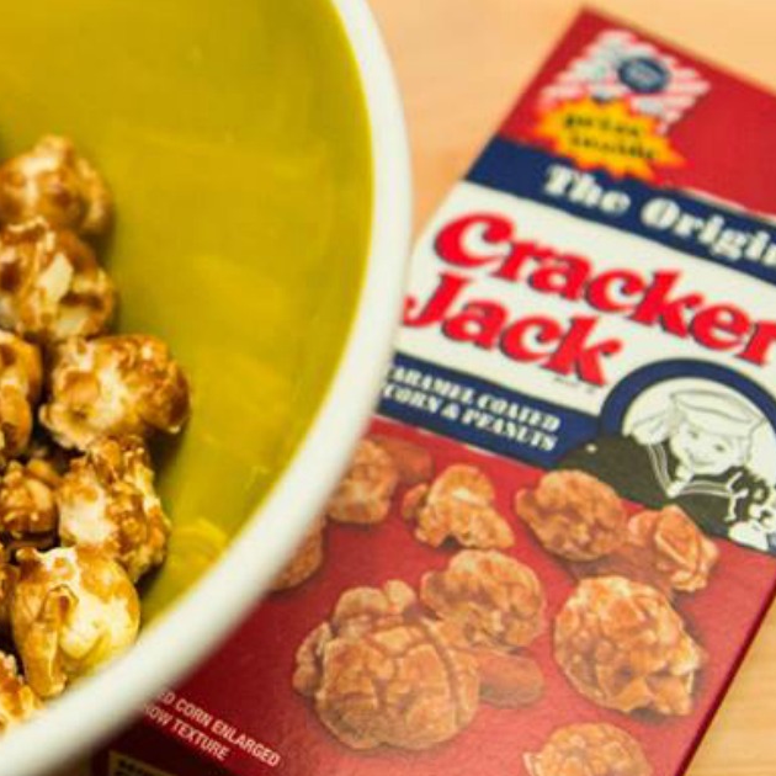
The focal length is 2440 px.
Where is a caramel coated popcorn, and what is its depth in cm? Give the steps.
Location: (70, 615)
Edges: (42, 696), (92, 549)
Apparent size = √((92 - 42)² + (696 - 549)²) = 155 px
True size ≈ 2.3 cm
Distance = focal length × true size / apparent size = 2440 × 2.3 / 155 = 36.2 cm
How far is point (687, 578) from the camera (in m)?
0.41
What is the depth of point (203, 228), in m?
0.40
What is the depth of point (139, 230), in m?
0.41
